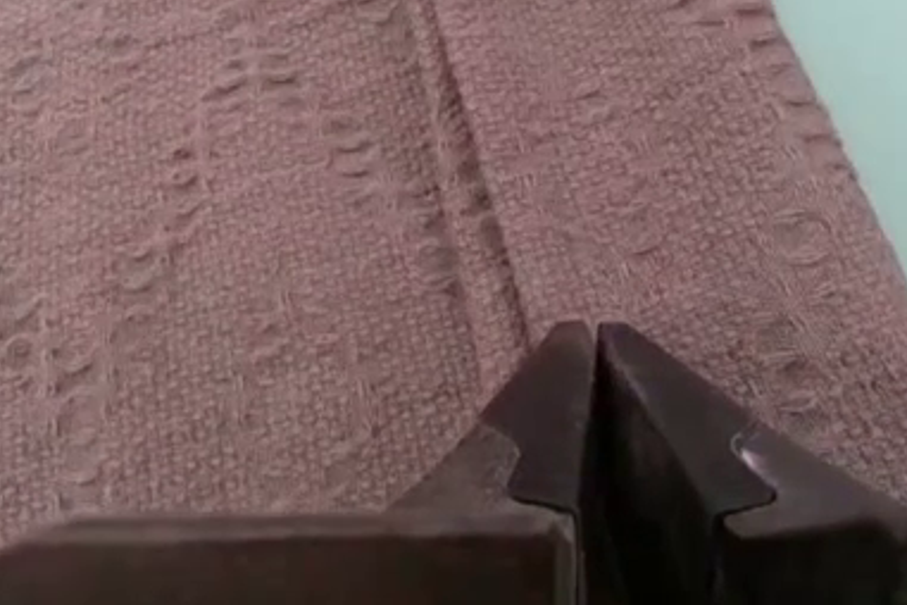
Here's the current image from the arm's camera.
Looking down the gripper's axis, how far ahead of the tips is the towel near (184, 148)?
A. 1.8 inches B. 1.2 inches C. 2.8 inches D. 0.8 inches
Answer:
A. 1.8 inches
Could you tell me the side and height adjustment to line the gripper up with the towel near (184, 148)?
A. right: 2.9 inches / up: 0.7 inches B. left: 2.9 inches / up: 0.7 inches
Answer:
B. left: 2.9 inches / up: 0.7 inches
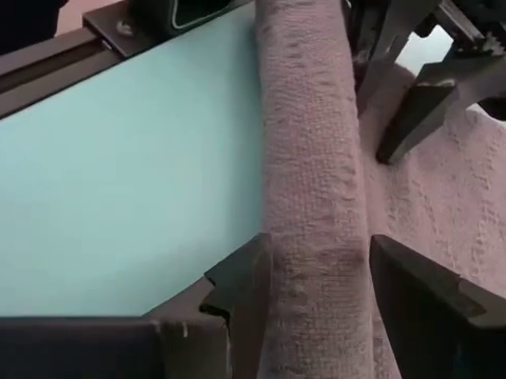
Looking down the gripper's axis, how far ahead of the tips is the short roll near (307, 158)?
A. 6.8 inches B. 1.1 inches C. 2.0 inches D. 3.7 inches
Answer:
B. 1.1 inches
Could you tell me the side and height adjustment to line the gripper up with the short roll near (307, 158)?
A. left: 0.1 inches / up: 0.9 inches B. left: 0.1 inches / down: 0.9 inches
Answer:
A. left: 0.1 inches / up: 0.9 inches
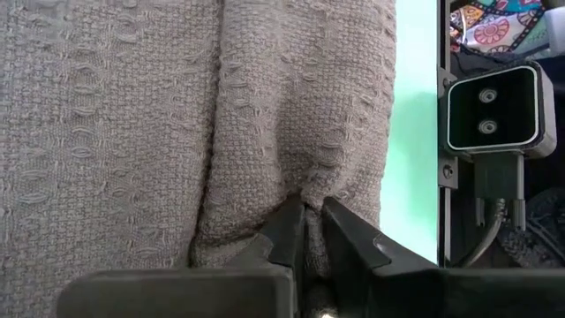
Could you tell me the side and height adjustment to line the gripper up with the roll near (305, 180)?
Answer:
Left: 0.1 inches / up: 0.5 inches
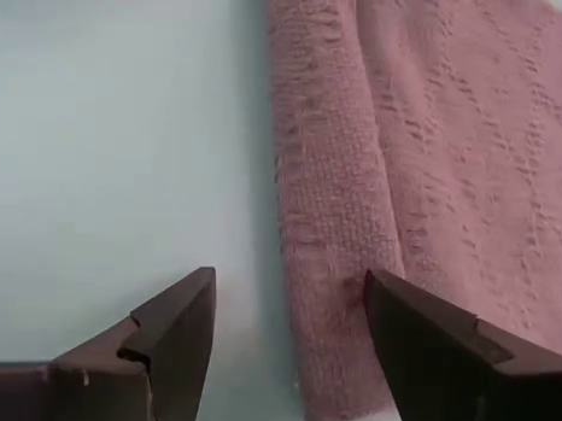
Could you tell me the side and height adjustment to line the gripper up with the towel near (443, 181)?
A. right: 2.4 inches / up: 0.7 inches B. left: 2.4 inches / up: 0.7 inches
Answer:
A. right: 2.4 inches / up: 0.7 inches
